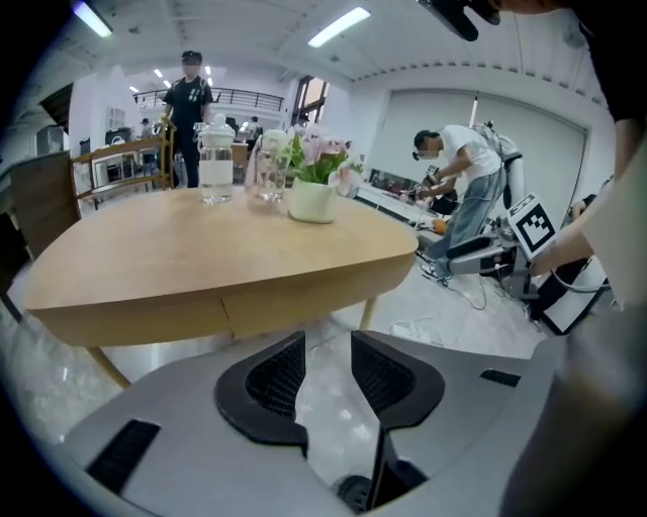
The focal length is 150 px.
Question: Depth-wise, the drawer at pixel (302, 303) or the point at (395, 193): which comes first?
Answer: The drawer at pixel (302, 303)

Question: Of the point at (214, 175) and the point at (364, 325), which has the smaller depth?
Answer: The point at (214, 175)

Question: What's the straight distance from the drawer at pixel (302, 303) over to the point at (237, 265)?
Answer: 10.1 cm

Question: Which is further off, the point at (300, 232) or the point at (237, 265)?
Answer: The point at (300, 232)

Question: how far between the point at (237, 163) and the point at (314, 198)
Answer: 303.3 cm

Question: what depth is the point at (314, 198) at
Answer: 27.4 cm

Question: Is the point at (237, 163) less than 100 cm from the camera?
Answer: Nope

